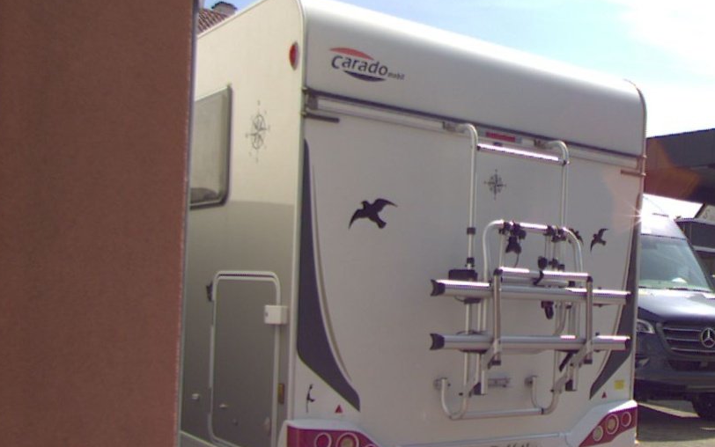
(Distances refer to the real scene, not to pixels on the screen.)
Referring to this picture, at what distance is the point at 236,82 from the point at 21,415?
3.04 meters

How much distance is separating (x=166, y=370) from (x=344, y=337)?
0.73m

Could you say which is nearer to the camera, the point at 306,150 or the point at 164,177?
the point at 164,177

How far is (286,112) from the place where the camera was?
12.9 feet

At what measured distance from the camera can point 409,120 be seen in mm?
4224

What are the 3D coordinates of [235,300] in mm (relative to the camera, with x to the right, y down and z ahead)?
(-503, 318, 3771)

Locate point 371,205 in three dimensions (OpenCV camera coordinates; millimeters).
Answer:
(72, -77, 4137)

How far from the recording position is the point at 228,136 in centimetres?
379

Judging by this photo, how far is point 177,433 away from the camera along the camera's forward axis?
3.53 meters

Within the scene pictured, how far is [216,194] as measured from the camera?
3.78 metres

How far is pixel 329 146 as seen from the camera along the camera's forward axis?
13.2 ft

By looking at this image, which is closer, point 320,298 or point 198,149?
point 198,149

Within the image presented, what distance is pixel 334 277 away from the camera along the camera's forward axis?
3.55 metres

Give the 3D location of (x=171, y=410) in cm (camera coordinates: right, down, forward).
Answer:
(-75, 73, 361)

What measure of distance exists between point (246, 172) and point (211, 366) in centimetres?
80

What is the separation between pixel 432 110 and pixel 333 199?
67 cm

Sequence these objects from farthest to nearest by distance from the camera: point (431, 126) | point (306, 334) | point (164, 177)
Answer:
point (431, 126) > point (306, 334) > point (164, 177)

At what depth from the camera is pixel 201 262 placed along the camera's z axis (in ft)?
12.2

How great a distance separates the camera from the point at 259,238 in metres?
3.86

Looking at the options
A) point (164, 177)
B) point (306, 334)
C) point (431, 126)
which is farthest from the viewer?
point (431, 126)

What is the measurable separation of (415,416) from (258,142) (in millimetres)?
1377

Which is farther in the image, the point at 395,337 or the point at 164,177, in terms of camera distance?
the point at 395,337

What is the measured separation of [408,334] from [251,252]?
0.75 meters
